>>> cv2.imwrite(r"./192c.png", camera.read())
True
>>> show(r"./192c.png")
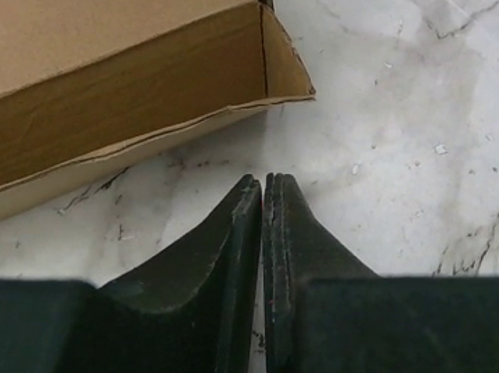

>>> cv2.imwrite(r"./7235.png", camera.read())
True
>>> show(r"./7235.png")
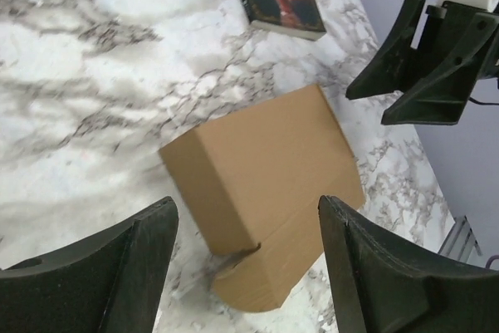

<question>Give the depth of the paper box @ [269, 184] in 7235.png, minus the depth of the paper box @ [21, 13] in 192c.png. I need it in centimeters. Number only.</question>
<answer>11.2</answer>
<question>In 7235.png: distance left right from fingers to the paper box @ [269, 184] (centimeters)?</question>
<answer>1.2 to the right</answer>
